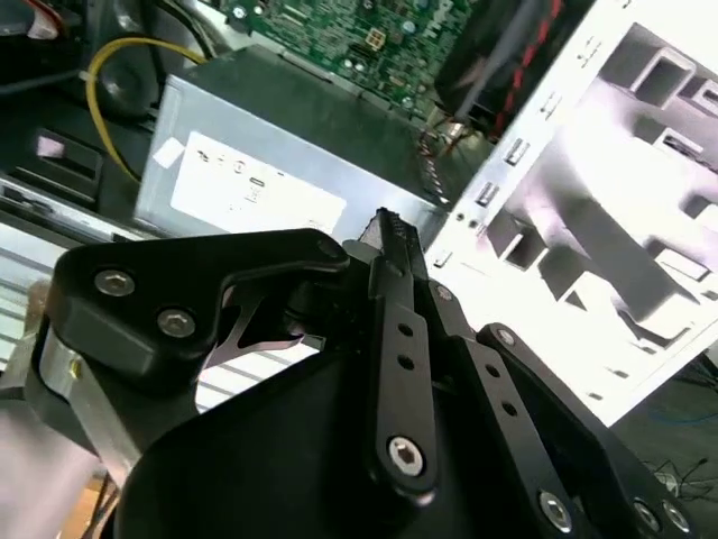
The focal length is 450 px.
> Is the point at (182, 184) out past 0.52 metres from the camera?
no
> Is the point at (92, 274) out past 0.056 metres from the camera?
yes
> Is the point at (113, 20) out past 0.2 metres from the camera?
yes
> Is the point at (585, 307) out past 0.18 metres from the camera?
yes
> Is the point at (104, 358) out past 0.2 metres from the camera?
no
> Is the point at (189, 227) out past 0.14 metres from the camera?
yes
